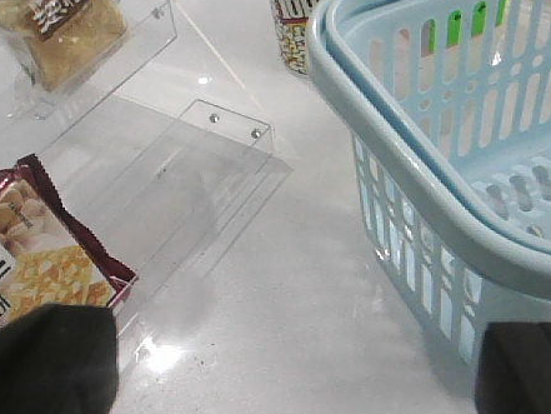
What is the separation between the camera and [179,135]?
0.562m

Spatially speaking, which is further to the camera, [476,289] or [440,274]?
[440,274]

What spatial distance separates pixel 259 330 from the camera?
1.389 feet

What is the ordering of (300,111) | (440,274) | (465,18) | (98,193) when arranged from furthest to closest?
(300,111) → (98,193) → (465,18) → (440,274)

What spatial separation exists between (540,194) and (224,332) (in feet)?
0.855

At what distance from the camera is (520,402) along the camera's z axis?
8.7 centimetres

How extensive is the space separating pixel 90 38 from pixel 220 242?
0.172m

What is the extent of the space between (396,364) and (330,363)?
43mm

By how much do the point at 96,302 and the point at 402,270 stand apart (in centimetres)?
20.5

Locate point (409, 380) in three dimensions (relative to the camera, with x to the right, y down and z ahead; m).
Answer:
(0.085, 0.111, 0.387)

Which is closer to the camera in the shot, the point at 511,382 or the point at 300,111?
the point at 511,382

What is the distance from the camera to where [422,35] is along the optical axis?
15.10 inches

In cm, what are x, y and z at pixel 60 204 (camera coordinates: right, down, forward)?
(-13.3, -0.1, 38.8)

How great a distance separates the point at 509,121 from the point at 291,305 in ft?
0.723

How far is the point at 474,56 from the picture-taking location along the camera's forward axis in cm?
40.9

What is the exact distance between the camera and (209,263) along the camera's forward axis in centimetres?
46.5

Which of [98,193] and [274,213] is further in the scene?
[98,193]

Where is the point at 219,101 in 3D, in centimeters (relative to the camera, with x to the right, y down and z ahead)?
(-5.3, -10.0, 58.8)

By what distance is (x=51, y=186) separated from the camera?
0.384 m

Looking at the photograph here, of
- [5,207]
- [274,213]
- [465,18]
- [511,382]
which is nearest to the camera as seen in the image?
[511,382]

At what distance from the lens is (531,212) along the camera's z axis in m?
0.454

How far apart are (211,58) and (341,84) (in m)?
0.366

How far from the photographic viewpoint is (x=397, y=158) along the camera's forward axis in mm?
262
